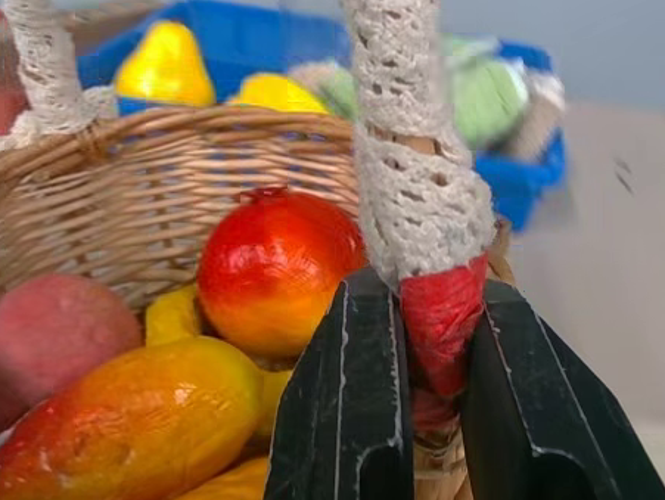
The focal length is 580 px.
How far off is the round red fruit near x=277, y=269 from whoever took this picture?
Depth: 21.6 centimeters.
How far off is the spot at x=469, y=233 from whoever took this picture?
Depth: 7.3 centimeters.
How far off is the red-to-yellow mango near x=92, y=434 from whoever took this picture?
Depth: 17.2 centimeters.
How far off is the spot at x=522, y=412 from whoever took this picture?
Depth: 6.2 centimeters.
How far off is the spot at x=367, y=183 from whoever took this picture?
Depth: 7.7 centimeters.
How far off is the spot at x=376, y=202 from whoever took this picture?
Depth: 7.6 centimeters.
